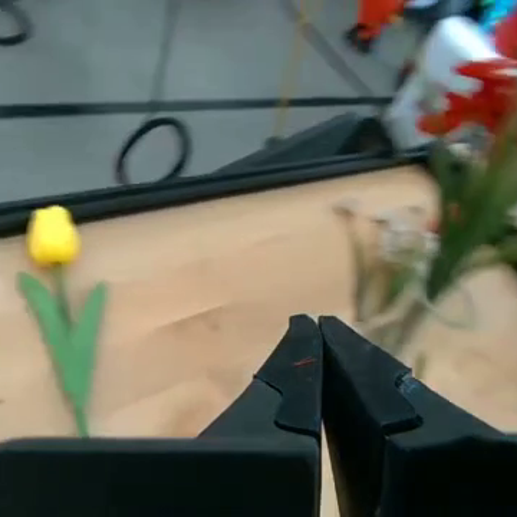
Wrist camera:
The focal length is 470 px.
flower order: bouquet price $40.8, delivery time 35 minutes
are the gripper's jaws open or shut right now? the gripper looks closed, with its tips touching.
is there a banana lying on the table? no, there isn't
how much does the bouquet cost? $40.8
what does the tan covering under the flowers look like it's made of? brown paper
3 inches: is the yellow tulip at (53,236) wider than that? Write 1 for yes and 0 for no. 0
